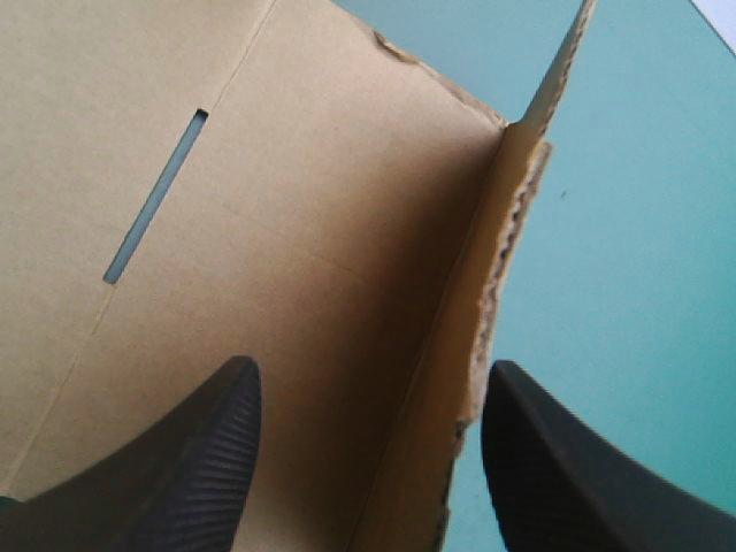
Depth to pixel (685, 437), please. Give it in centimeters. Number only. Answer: 26.1
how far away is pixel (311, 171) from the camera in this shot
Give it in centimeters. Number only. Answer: 19.7
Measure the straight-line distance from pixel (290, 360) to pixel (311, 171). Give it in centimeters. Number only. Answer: 6.5
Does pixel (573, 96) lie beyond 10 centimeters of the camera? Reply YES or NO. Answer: YES
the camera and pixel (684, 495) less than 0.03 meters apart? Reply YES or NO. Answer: NO
